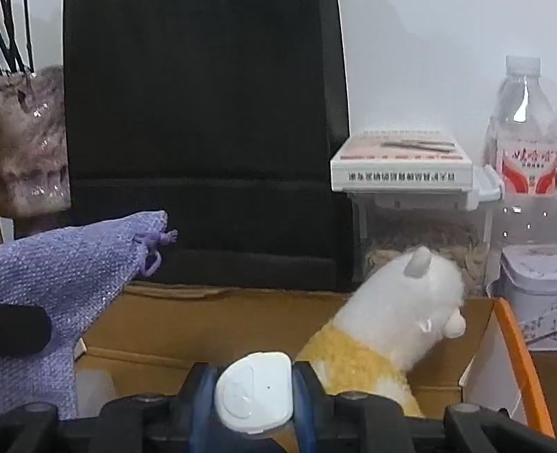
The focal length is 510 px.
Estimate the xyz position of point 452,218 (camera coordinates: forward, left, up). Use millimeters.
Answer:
(375, -133, 7)

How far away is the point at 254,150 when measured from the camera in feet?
1.33

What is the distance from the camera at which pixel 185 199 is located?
1.433 feet

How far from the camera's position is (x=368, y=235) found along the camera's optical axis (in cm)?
39.7

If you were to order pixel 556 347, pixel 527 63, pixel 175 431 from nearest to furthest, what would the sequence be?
pixel 175 431, pixel 556 347, pixel 527 63

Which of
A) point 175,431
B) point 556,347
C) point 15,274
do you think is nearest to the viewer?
point 175,431

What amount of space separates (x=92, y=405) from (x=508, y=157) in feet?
1.23

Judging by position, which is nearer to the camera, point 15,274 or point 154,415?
point 154,415

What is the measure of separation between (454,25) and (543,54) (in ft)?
0.30

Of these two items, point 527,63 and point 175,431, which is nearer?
point 175,431

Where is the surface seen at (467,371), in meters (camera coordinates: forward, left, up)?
(0.311, -0.125, -0.094)

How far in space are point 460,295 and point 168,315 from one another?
20.4cm

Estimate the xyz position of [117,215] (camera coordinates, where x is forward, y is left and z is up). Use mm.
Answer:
(458, 149, 11)

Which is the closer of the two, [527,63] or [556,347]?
[556,347]

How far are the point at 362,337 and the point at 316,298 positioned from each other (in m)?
0.06

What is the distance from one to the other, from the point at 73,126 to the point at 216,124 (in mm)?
149

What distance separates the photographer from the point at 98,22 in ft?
1.38

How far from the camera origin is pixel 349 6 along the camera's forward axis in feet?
1.51

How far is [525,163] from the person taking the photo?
1.333 ft

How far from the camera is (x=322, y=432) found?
9.0 centimetres

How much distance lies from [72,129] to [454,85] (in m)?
0.37

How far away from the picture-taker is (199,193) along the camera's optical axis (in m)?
0.43

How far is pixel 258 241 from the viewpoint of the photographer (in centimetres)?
42.6
